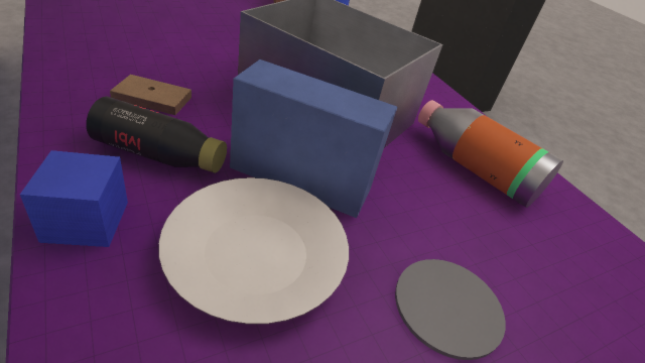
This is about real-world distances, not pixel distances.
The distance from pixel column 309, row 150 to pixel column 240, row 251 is 4.0 inches.
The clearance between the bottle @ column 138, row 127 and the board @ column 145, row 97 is 1.7 inches.
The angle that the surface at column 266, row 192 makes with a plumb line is 63 deg.
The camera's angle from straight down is 50 deg.
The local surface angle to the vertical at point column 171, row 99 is 90 deg.
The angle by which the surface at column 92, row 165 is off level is 0 deg.
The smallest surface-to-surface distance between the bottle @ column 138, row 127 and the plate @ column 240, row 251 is 0.8 inches.
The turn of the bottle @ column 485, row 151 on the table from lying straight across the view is 47 deg.
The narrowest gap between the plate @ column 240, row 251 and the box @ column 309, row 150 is 0.4 inches.
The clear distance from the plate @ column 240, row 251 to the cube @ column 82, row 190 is 1.5 inches.
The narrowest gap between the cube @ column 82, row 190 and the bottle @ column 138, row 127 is 1.8 inches.
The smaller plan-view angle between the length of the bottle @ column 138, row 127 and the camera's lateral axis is 16 deg.
